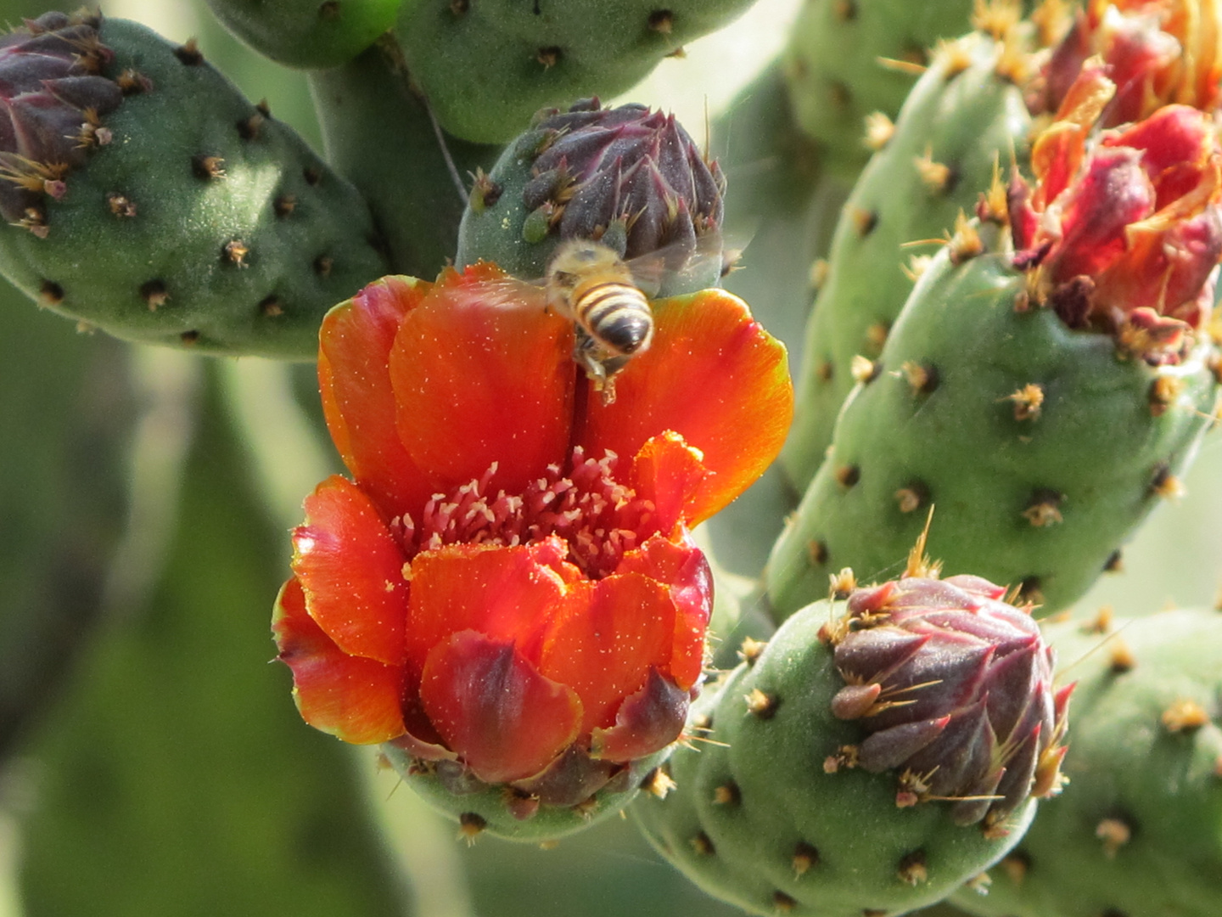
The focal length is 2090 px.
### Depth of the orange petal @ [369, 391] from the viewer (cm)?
19.5 cm

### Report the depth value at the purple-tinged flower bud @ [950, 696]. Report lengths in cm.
19.7 cm

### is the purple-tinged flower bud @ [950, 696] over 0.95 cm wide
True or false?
true

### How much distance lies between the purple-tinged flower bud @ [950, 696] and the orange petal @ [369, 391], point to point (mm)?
62 mm

